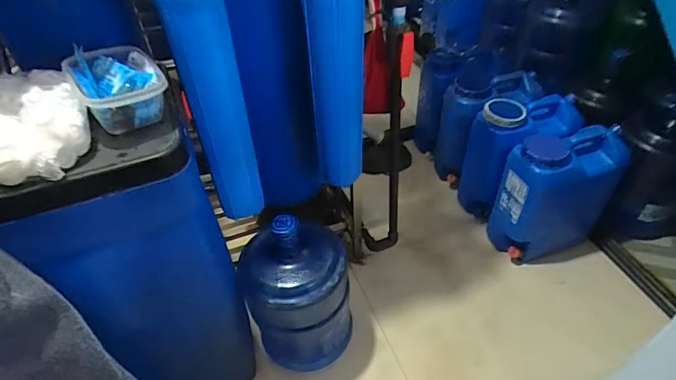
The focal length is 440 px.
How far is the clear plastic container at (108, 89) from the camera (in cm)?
67.0
